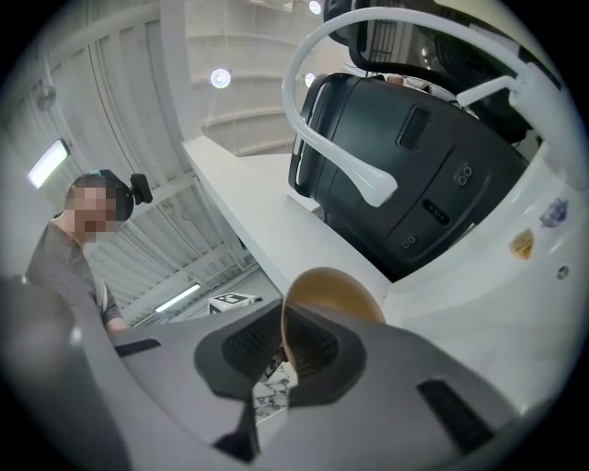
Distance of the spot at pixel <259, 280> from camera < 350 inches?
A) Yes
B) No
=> A
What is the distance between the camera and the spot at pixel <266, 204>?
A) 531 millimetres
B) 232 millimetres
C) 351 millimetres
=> A
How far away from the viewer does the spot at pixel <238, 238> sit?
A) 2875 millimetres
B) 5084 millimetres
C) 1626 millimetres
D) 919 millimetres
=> A
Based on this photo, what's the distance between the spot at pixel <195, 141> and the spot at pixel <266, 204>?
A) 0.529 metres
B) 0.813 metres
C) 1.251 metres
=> C
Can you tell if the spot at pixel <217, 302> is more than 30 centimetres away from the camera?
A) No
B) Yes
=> A
